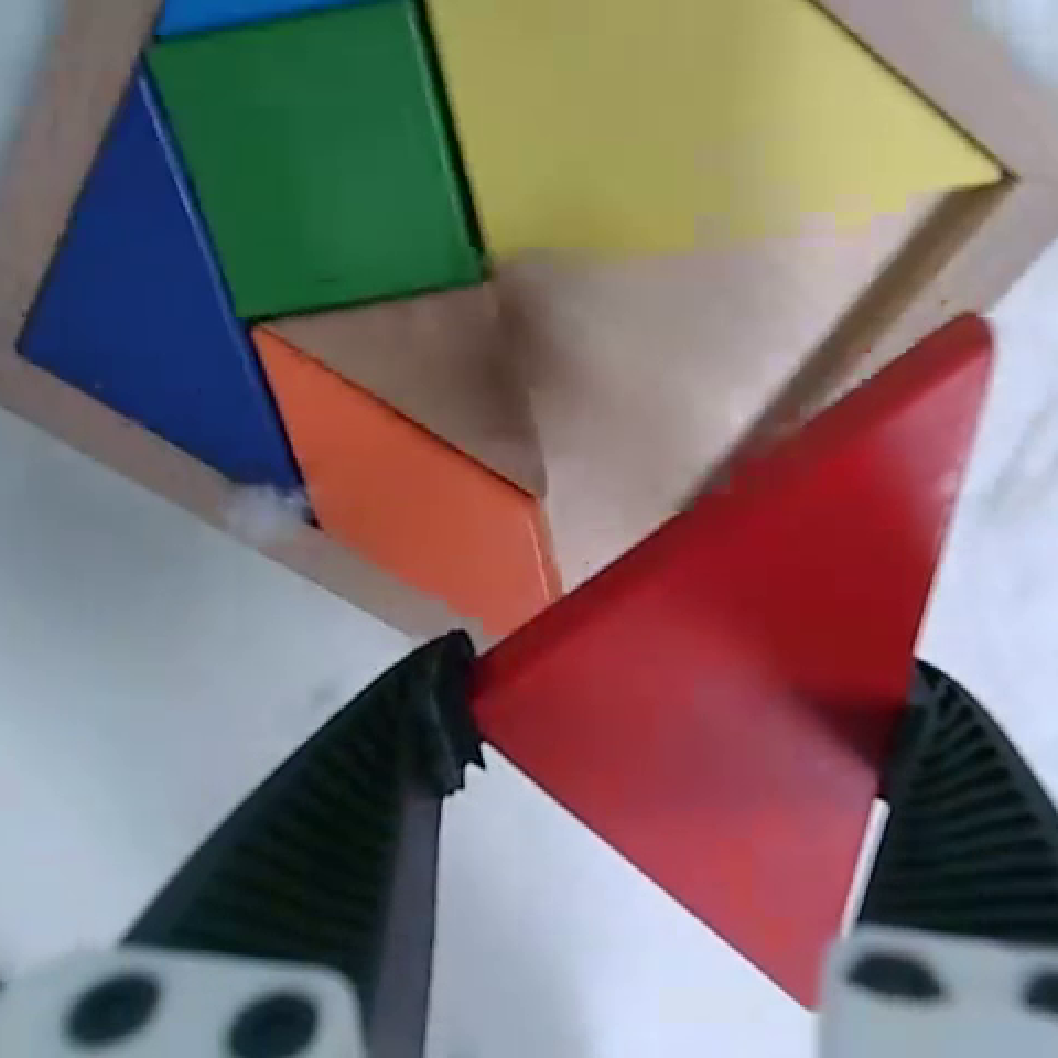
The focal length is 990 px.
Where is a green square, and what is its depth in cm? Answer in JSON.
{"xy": [307, 120], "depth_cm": 13.0}
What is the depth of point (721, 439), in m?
0.157
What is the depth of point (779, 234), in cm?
14.0
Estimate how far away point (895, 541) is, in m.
0.102
